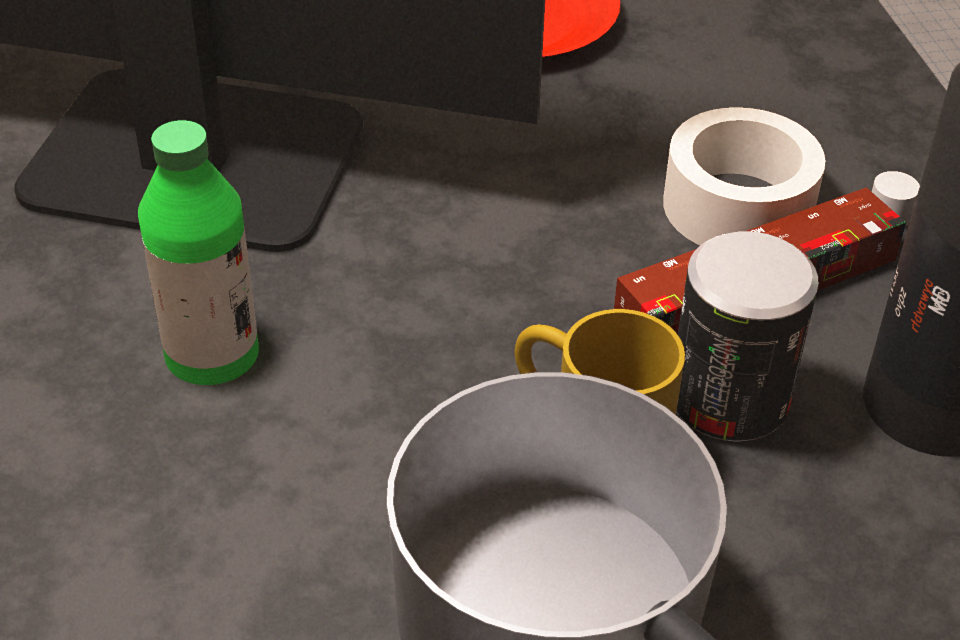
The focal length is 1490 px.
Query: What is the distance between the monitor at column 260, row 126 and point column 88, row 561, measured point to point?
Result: The distance separating the monitor at column 260, row 126 and point column 88, row 561 is roughly 39.5 centimetres.
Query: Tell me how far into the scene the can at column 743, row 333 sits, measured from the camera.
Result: From where the picture was taken, the can at column 743, row 333 is about 83.5 centimetres away.
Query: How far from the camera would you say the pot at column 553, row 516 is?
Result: Looking through the camera, the pot at column 553, row 516 is about 85.4 centimetres away.
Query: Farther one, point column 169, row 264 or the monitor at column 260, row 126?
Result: In terms of distance to the camera, between point column 169, row 264 and the monitor at column 260, row 126 the larger belongs to the monitor at column 260, row 126.
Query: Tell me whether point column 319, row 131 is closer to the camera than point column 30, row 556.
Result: no
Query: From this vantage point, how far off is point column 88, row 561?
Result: Measured from the camera, point column 88, row 561 is 83.0 centimetres away.
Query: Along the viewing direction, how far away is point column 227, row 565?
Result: The range from the camera to point column 227, row 565 is 83.0 centimetres.
